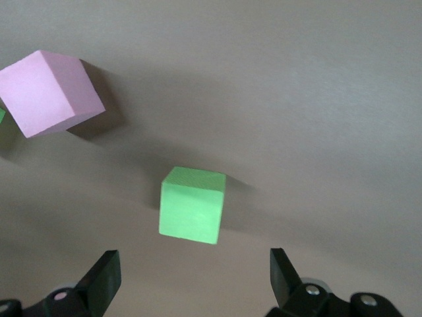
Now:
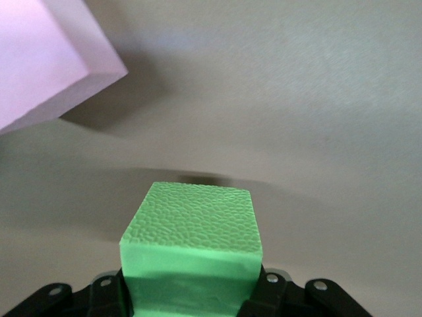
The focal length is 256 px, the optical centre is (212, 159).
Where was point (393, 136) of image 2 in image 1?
[261, 164]
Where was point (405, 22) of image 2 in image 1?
[262, 98]
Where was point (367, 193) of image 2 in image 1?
[247, 199]
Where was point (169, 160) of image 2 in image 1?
[125, 162]
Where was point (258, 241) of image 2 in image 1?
moved
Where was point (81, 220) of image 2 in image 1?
[71, 192]
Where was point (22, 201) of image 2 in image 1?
[39, 175]
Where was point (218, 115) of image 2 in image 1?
[154, 139]
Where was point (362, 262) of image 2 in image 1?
[248, 248]
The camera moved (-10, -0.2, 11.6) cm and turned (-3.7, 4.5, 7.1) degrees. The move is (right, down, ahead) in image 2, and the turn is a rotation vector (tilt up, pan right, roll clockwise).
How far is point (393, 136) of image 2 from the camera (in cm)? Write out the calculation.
Same point in image 1: (261, 164)
Lens distortion: small
Corrected for the turn = (261, 164) rotated by (3.7, -4.5, -7.1) degrees = (240, 143)
Disparity in x = 240 − 393 = -153 px
Pixels from centre = 240 − 212 = 28 px
Depth = (focal length × move right − pixels from centre × move ahead) / disparity = (256 × (-10) − 28 × 11.6) / (-153) = (-2560 − 324.8) / (-153) = -2884.8 / (-153) = 18.9 cm
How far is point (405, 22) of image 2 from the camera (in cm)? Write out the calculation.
Same point in image 1: (262, 98)
Lens distortion: small
Corrected for the turn = (262, 98) rotated by (3.7, -4.5, -7.1) degrees = (233, 76)
Disparity in x = 233 − 405 = -172 px
Pixels from centre = 233 − 212 = 21 px
Depth = (focal length × move right − pixels from centre × move ahead) / disparity = (256 × (-10) − 21 × 11.6) / (-172) = (-2560 − 243.6) / (-172) = -2803.6 / (-172) = 16.3 cm
